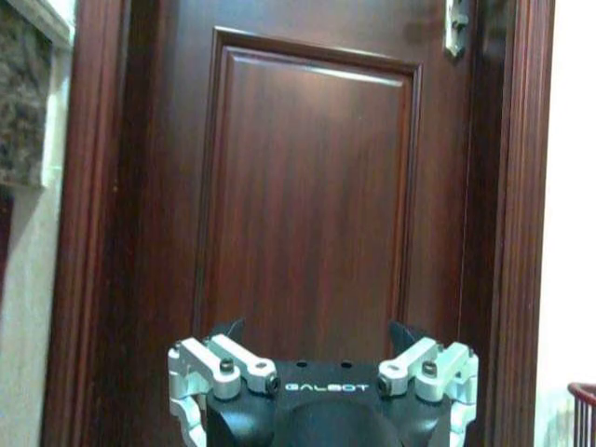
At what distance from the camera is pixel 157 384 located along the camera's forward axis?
0.593m

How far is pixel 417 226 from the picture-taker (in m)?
0.649

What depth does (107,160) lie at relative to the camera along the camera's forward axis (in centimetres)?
49.4

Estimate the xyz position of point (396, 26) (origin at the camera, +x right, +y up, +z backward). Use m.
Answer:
(0.206, 0.331, -0.661)

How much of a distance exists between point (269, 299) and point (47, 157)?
1.369ft

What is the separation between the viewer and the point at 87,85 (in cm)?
48.6

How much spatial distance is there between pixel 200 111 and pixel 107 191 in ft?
0.693

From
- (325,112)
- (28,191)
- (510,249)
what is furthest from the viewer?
(325,112)

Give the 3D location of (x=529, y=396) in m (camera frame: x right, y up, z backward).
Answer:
(0.395, -0.219, -0.525)

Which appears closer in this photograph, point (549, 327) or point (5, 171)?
point (5, 171)

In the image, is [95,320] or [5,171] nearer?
[5,171]

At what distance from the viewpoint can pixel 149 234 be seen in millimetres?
597

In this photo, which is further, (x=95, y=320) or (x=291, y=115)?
(x=291, y=115)

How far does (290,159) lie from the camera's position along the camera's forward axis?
2.071 feet

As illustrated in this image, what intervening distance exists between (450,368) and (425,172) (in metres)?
0.580

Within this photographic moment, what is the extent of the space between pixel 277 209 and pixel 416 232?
300 mm

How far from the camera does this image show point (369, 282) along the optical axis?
63.8 cm

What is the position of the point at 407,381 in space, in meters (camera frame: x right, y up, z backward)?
(0.043, -0.046, -0.123)

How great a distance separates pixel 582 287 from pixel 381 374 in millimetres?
656

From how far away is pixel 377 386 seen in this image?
0.122m

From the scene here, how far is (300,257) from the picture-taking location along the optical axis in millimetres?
627

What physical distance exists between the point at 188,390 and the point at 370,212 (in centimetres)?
53.5

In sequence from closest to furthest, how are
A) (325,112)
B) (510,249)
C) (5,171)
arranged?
(5,171)
(510,249)
(325,112)
